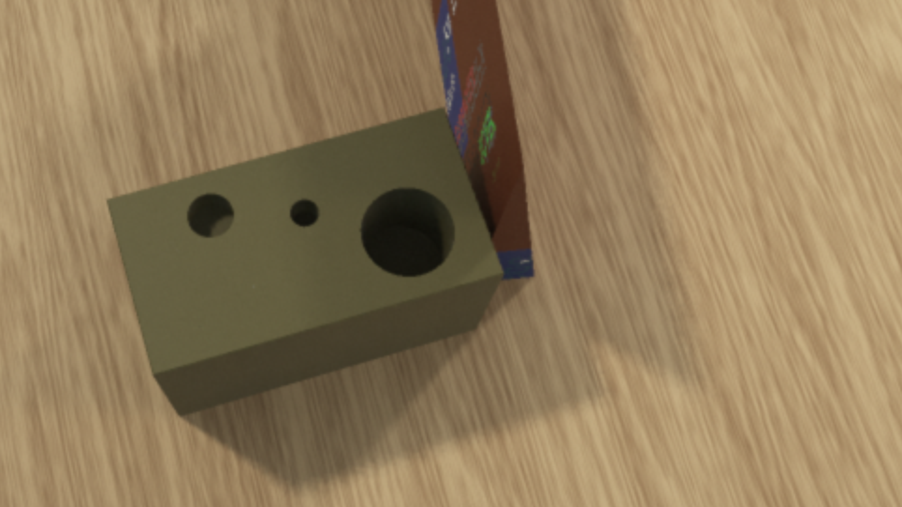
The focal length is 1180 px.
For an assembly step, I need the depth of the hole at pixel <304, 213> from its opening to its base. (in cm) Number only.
1.1
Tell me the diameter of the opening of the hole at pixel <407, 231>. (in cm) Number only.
2.8
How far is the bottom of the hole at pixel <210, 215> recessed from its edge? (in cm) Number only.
1.0
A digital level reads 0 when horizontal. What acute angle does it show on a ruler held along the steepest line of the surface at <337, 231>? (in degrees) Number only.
0
